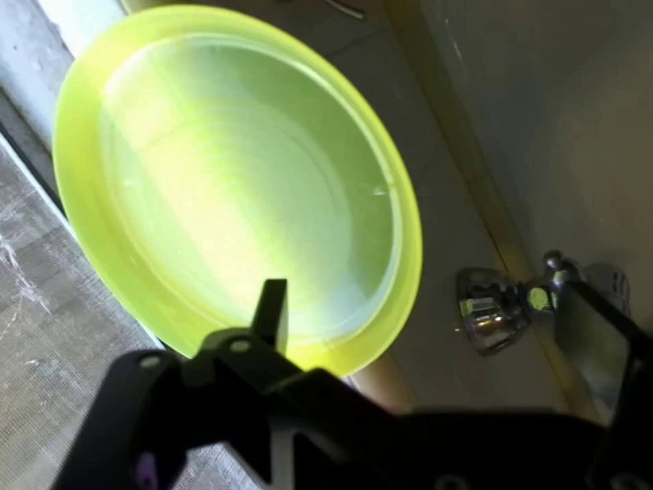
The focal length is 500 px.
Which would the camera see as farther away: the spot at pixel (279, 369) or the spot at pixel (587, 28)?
the spot at pixel (587, 28)
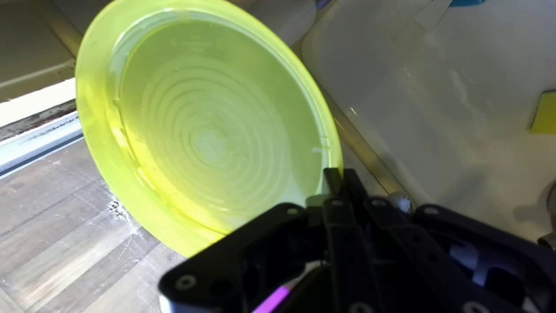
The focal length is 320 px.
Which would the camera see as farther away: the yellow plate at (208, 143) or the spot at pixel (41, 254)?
the spot at pixel (41, 254)
